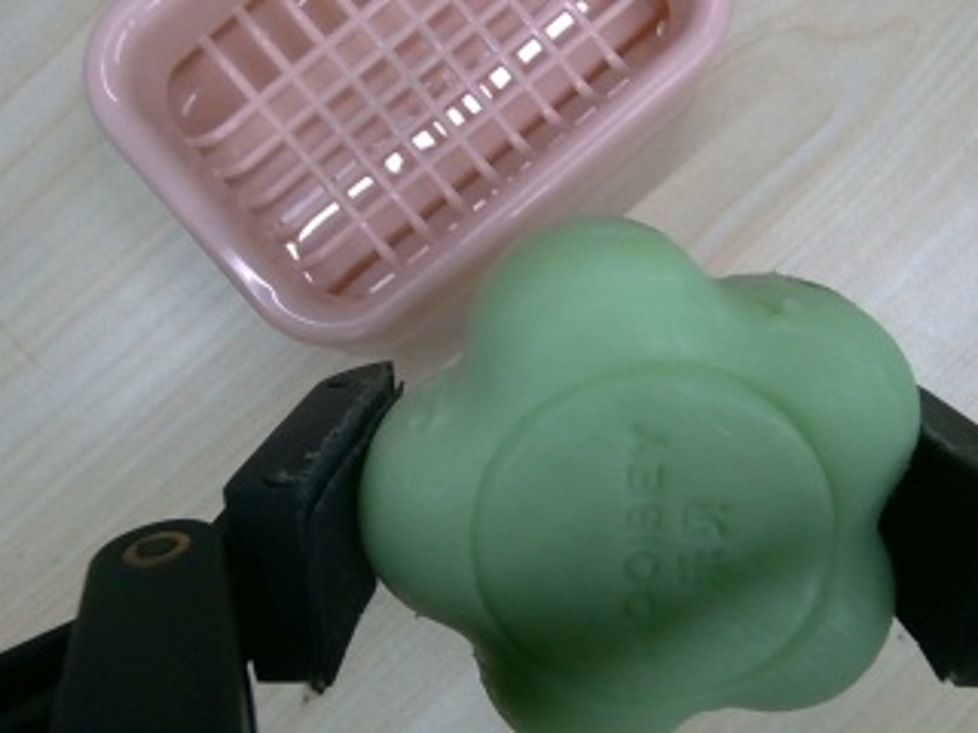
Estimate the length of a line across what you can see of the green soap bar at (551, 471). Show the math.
Real size ≈ 5.6 cm
Endpoints: (374, 448), (876, 516)
Size in pixels = sqrt((876 - 374)^2 + (516 - 448)^2) = 507 px
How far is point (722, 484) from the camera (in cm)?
6.7
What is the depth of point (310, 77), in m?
0.150
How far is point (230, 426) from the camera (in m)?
0.165
